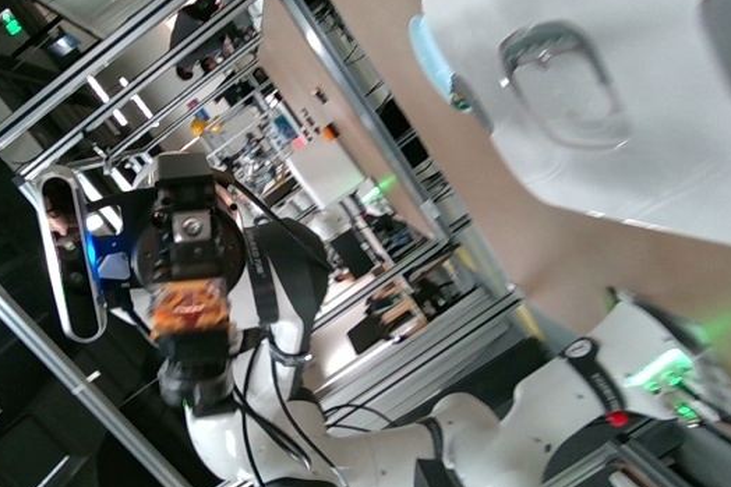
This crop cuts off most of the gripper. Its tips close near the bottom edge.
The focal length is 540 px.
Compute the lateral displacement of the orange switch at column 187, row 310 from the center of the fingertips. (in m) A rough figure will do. Left 0.05 metres
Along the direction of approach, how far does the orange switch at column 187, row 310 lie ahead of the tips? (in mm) Approx. 174 millimetres
